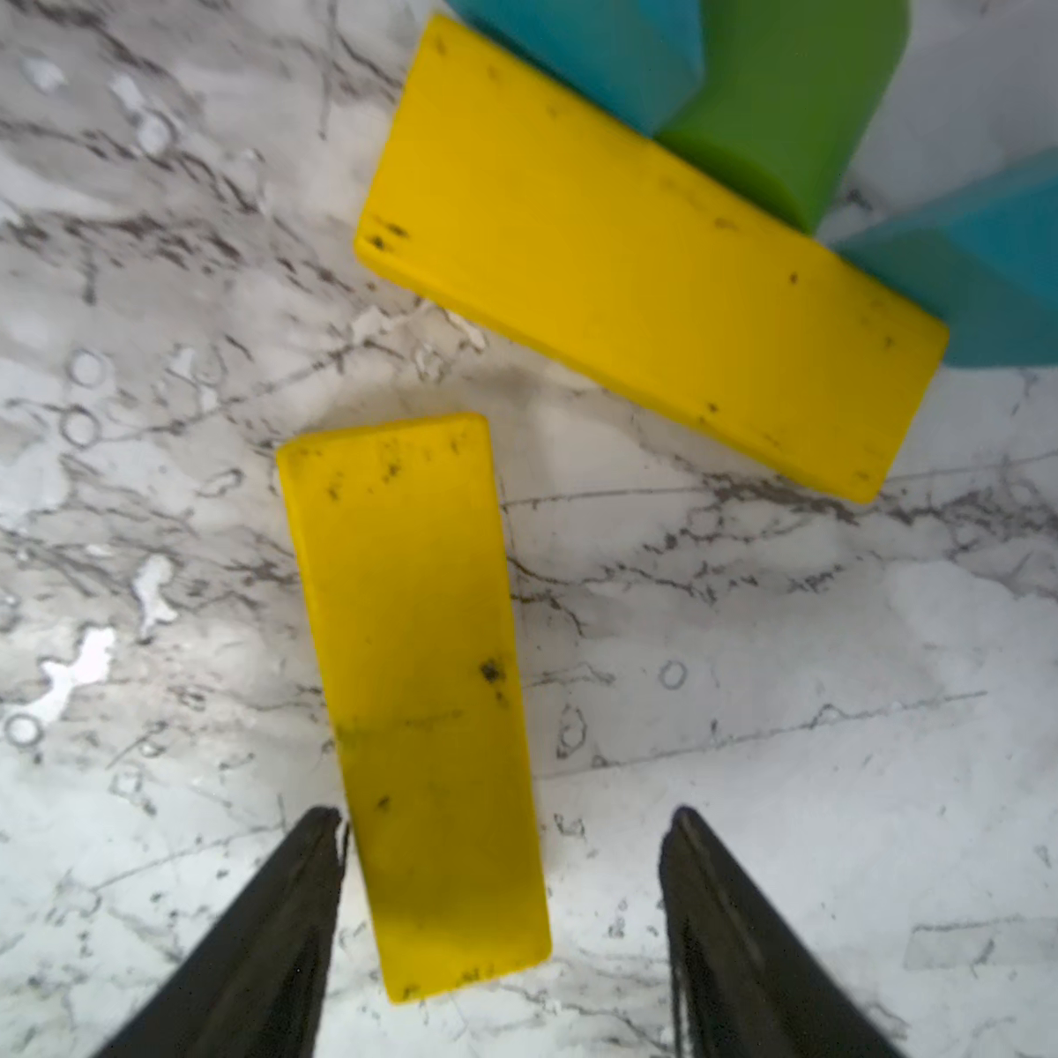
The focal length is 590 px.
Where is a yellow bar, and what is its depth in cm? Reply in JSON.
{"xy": [388, 490], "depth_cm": 8.3}
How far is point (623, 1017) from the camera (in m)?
0.13
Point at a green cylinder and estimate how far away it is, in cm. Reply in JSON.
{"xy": [800, 60], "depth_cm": 8.1}
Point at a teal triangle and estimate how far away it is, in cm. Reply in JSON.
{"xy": [1052, 258], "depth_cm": 7.9}
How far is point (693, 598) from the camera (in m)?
0.11
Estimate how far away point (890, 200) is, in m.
0.10
